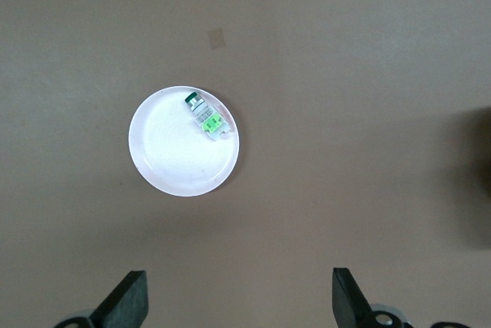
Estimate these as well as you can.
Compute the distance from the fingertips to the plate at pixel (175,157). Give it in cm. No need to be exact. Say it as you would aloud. forty-one centimetres
